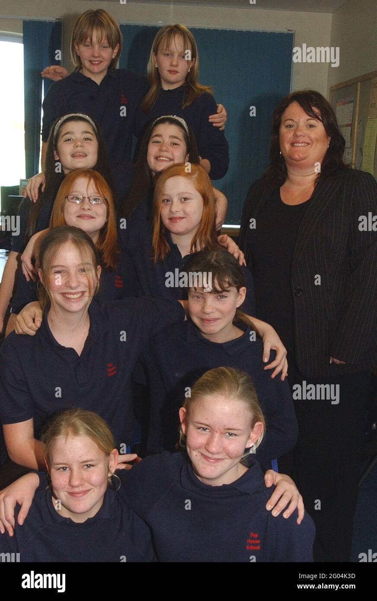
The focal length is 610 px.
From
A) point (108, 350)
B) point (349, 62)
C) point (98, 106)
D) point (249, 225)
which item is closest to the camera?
point (108, 350)

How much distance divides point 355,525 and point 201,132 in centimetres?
196

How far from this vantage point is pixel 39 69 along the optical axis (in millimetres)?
6035

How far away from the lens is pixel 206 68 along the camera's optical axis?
5.78 m

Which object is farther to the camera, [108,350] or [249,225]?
[249,225]

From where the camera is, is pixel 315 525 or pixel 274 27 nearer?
pixel 315 525

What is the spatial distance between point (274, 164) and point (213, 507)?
131 centimetres

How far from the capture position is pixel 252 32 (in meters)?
5.78

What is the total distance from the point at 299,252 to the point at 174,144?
2.35 ft

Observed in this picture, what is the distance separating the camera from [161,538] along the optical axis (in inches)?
62.6

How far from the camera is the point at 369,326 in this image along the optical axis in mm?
2088

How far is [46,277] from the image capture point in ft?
6.20

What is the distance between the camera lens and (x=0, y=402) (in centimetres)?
184

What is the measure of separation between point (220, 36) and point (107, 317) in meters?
4.58

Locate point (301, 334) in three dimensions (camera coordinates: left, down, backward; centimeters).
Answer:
(-40, 12, -215)

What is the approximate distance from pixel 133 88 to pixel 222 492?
6.47 feet

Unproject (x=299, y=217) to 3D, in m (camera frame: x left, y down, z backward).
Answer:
(-0.40, -0.30, -2.18)

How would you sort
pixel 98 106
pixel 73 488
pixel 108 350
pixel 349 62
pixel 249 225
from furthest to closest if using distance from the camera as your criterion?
pixel 349 62 > pixel 98 106 > pixel 249 225 > pixel 108 350 > pixel 73 488

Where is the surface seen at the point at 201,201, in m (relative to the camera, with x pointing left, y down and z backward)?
(-0.05, -0.36, -2.20)

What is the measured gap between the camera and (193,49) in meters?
2.67

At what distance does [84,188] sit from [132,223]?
0.25 m

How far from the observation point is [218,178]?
2.88 m
